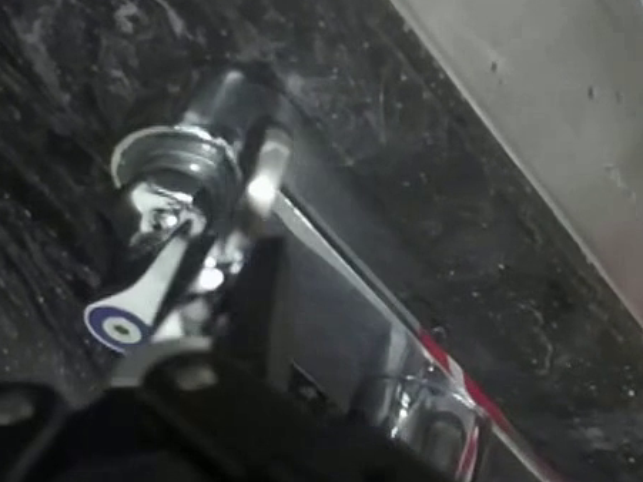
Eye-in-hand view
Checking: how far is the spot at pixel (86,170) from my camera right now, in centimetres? About 30.7 centimetres.
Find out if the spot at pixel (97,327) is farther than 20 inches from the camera No.
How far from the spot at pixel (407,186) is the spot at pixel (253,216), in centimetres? About 4.2 centimetres.
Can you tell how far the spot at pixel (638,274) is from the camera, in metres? About 0.301 metres.
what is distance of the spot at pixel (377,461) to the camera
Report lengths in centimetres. About 9.5 centimetres.
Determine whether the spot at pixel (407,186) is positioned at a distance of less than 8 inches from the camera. No.
